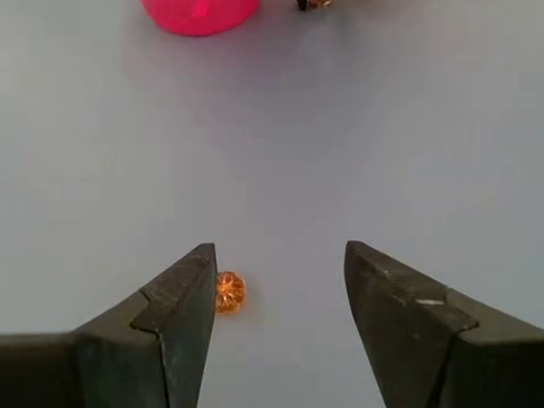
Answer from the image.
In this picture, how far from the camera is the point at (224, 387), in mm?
Depth: 184 millimetres.
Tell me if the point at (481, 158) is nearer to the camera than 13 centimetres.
No.
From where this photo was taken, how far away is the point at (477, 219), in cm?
22.5 centimetres or so.
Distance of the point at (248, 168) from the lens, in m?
I'd say 0.240 metres.
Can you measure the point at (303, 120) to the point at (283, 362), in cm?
Around 15.5 centimetres, point to point.
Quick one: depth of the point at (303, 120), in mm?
About 257 millimetres from the camera.
